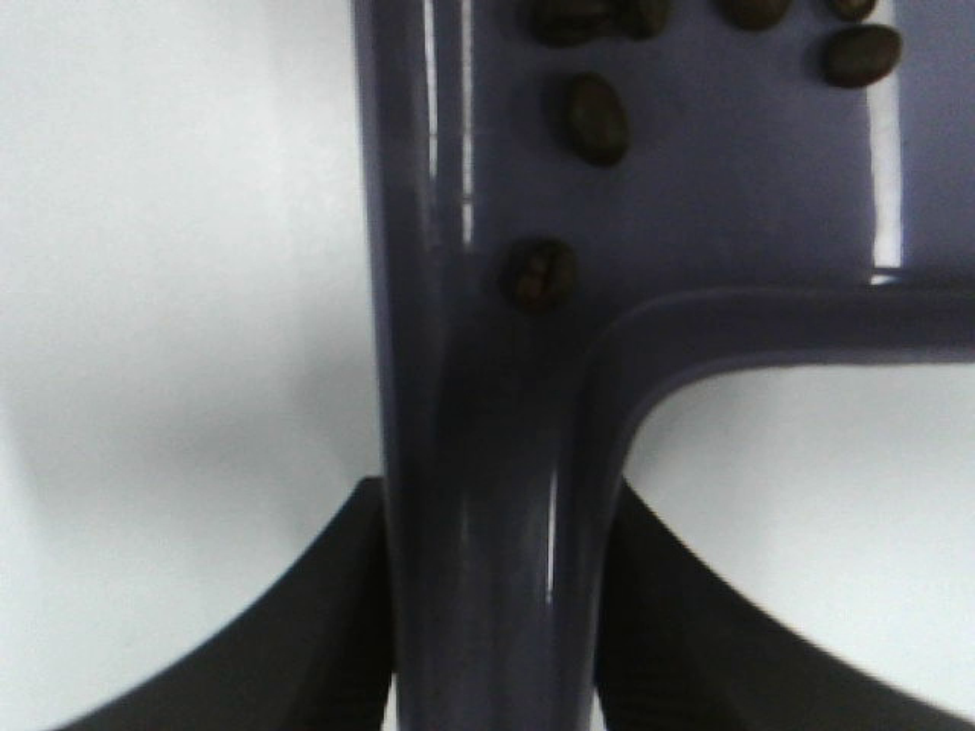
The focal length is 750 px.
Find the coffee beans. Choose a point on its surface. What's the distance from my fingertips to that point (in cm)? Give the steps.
Where the fingertips would meet: at (484, 529), depth ≈ 12.1 cm
Coffee beans: at (596, 119), depth ≈ 9.9 cm
Ahead = object depth - fingertip depth = 9.9 - 12.1 = -2.2 cm
Right of the fingertips ≈ 1.5 cm
Down from the fingertips ≈ -6.0 cm
Total distance = √(ahead² + right² + down²) = √((-2.2)² + 1.5² + (-6.0)²) = 6.6 cm
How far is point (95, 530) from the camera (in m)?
0.143
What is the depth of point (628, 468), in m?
0.143
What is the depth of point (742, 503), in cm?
14.7
